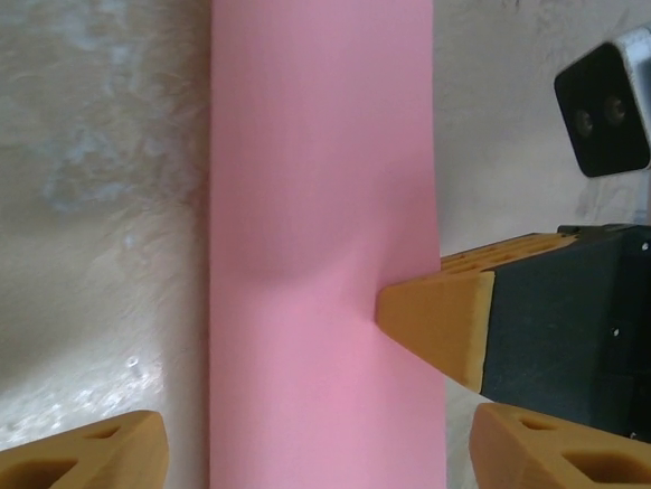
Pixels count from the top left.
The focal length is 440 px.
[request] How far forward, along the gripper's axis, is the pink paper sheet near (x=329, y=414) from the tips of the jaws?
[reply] Roughly 38 mm.
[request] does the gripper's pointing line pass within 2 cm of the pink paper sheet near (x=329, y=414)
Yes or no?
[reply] no
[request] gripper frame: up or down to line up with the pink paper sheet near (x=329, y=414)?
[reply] Down.
